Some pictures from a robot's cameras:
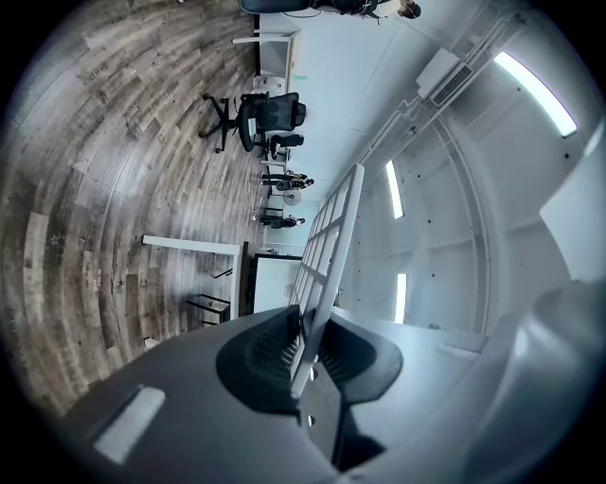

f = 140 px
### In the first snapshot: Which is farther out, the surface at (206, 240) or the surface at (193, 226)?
surface at (206, 240)

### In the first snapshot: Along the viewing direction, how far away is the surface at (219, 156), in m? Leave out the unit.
1.43

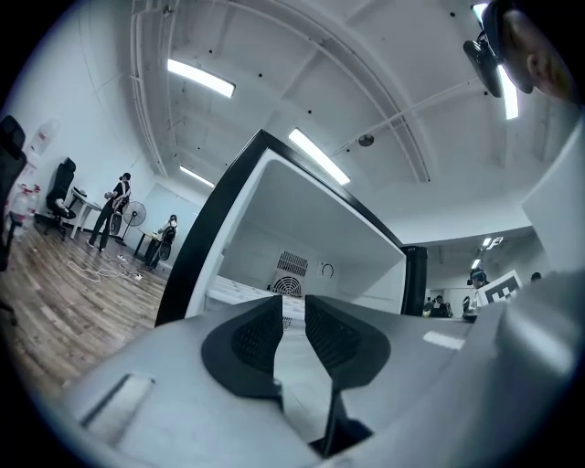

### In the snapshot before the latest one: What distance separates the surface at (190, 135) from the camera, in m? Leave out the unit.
0.85

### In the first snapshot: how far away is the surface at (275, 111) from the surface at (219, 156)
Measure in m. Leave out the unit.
0.87

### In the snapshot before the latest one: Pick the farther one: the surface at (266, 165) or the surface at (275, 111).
surface at (266, 165)

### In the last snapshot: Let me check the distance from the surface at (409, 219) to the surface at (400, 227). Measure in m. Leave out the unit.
0.21

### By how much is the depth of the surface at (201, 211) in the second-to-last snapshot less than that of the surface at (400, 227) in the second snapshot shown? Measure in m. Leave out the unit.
0.90

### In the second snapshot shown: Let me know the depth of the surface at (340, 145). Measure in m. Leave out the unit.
2.34

